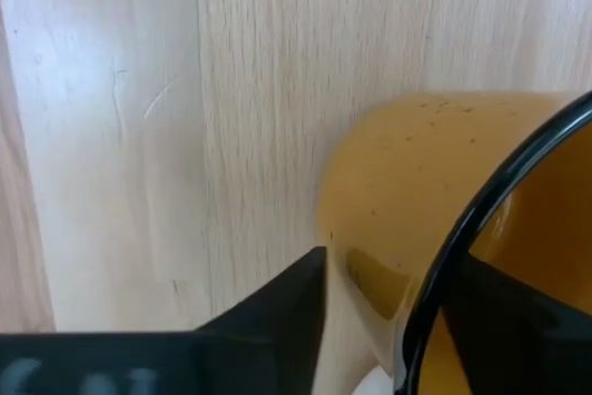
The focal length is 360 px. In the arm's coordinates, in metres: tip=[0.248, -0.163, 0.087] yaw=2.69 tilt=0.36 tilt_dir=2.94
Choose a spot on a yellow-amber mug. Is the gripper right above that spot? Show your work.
Yellow-amber mug: at (525, 295)
Where the gripper would land: (305, 191)
Error right in the image ≈ 0.011 m
Error up in the image ≈ 0.010 m, ignoring height (the point only appears below the landing spot because of the viewpoint)
Image right, in the arm's axes = (cos(yaw), sin(yaw)) = (cos(2.69), sin(2.69)) = (-0.900, 0.436)
Image up, in the arm's axes = (-sin(yaw), cos(yaw)) = (-0.436, -0.900)
Move = error right × image right + error up × image up = 0.011 × (-0.900, 0.436) + 0.010 × (-0.436, -0.900) = (-0.014, -0.004) m
Target = tip + move = (0.248, -0.163) + (-0.014, -0.004) = (0.234, -0.167) m
Length of the move = √((-0.014)² + (-0.004)²) = 0.015 m
Lined up (within 0.02 m)? 0.015 < 0.02, so yes
